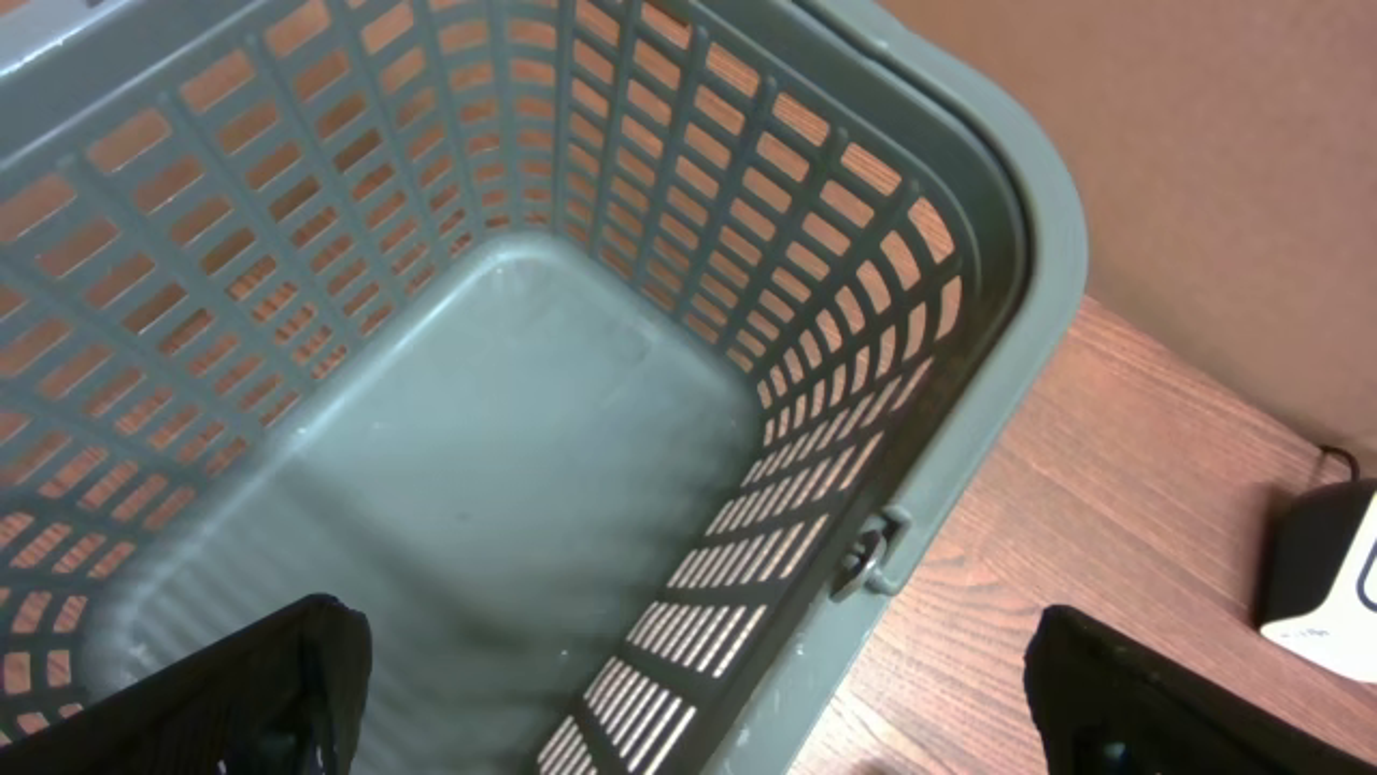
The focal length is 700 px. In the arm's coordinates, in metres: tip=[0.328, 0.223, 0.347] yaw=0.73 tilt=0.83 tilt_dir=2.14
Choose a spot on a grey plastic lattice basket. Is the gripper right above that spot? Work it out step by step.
Grey plastic lattice basket: pixel (538, 304)
Spot straight below the gripper: (586, 649)
Gap right in the picture ≈ -0.045 m
Gap up in the picture ≈ 0.215 m
Picture right, in the arm's axes = (cos(yaw), sin(yaw)) = (cos(0.73), sin(0.73)) = (0.745, 0.667)
Picture up, in the arm's axes = (-sin(yaw), cos(yaw)) = (-0.667, 0.745)
Move = gap right × picture right + gap up × picture up = -0.045 × (0.745, 0.667) + 0.215 × (-0.667, 0.745) = (-0.177, 0.130) m
New position = tip + move = (0.328, 0.223) + (-0.177, 0.130) = (0.151, 0.353) m
Distance to move = √((-0.177)² + 0.130²) = 0.220 m
Lined up (within 0.02 m)? 0.220 ≥ 0.02, so no
